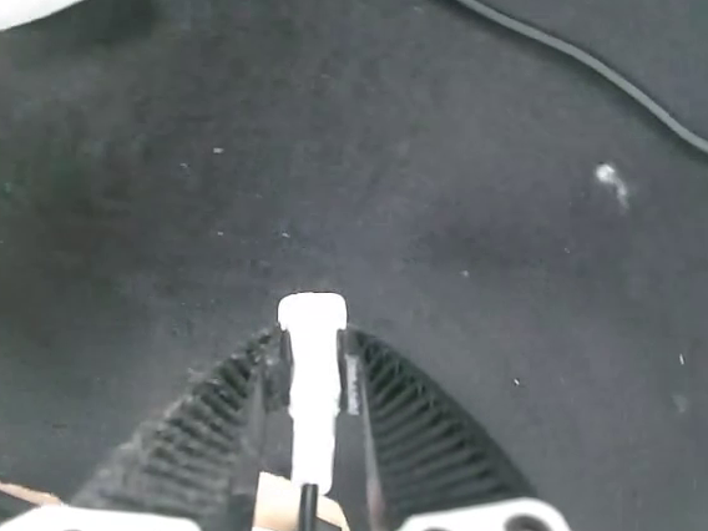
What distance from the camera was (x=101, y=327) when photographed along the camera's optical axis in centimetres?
19.5

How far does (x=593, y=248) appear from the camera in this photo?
18.7 centimetres

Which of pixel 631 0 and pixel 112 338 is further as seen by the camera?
pixel 112 338

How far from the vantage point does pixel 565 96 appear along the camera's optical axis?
170 millimetres

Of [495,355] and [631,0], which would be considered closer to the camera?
[631,0]

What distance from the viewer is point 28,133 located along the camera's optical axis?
0.173 m

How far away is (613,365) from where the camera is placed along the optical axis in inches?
7.94

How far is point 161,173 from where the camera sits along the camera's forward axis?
0.582ft

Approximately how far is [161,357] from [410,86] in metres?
0.124

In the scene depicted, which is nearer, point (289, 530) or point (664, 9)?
point (664, 9)

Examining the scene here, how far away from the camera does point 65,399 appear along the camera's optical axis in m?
0.205

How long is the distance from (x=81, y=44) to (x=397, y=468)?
0.150 metres

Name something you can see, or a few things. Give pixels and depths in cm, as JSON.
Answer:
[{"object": "plug", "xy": [312, 397], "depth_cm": 12.1}]

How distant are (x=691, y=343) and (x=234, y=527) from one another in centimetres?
17.7

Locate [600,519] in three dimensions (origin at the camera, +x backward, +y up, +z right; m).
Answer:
(-0.225, -0.100, 0.097)

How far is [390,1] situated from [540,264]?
0.094 metres

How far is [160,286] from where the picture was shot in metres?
0.190

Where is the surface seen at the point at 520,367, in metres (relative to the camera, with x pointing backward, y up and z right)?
(-0.201, -0.036, 0.059)
